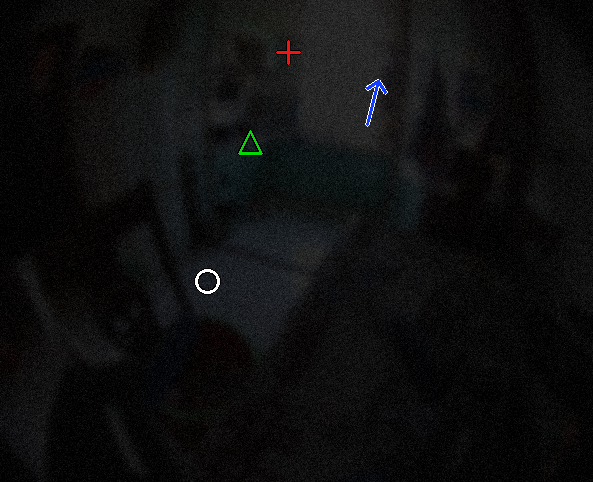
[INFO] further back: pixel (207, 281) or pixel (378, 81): Pixel (378, 81)
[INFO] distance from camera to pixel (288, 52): 2.38 m
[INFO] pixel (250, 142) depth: 2.26 m
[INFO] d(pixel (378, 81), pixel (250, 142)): 1.82 m
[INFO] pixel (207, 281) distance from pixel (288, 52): 3.16 m
